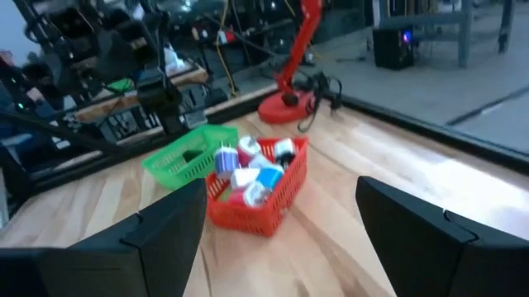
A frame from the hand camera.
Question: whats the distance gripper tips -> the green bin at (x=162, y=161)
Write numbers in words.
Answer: Four hundred twenty-six millimetres

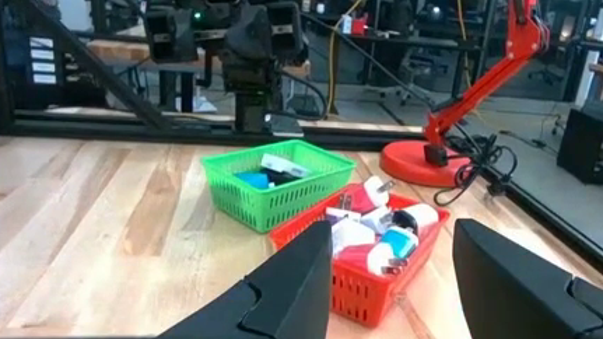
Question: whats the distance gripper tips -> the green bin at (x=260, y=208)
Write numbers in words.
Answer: Three hundred eighty-five millimetres

